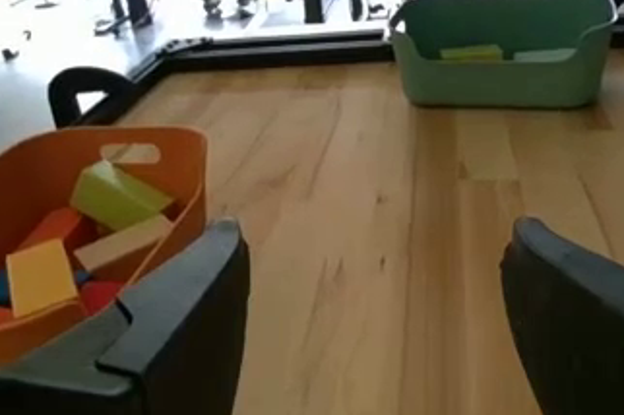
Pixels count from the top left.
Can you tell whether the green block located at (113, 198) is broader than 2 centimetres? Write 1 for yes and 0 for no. 1
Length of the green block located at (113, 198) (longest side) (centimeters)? A ruler laid along the green block located at (113, 198) would read about 5.1 centimetres.
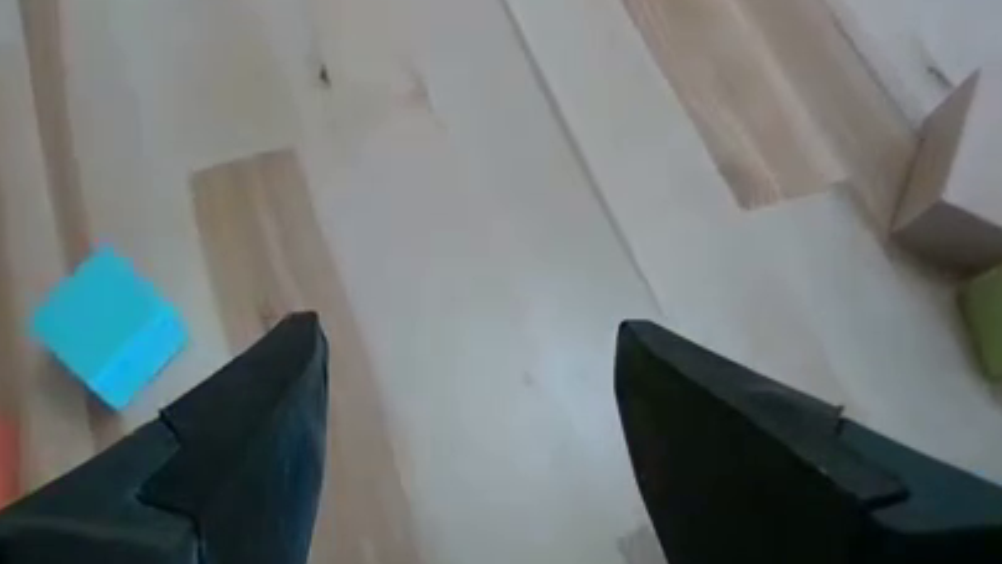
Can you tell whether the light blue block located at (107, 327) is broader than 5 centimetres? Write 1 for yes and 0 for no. 0
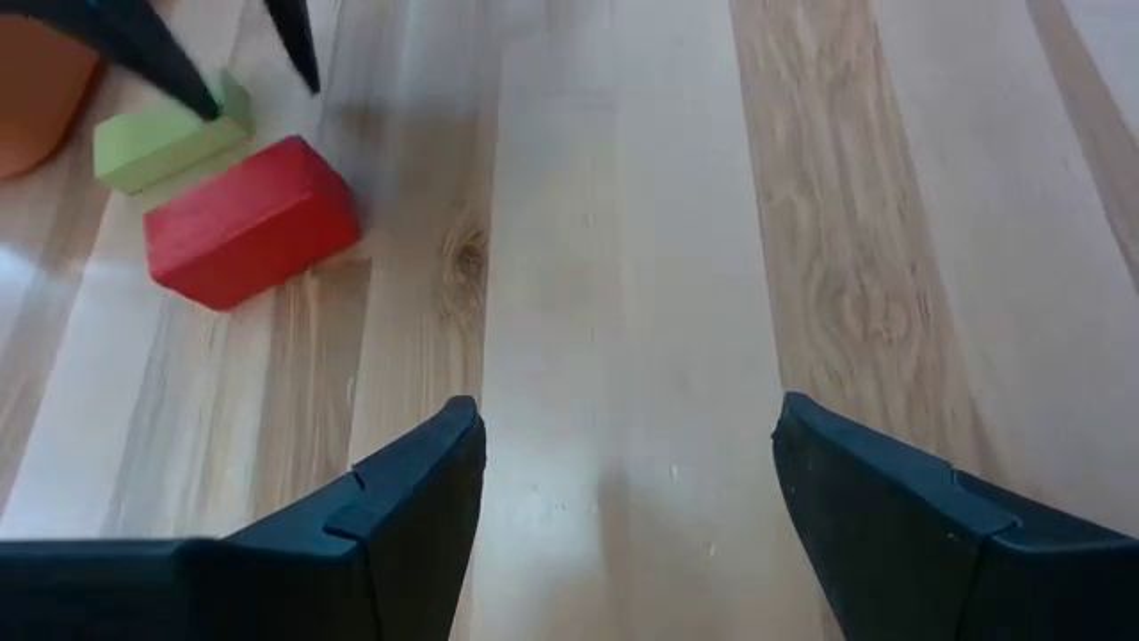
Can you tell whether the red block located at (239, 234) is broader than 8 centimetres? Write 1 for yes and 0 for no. 0
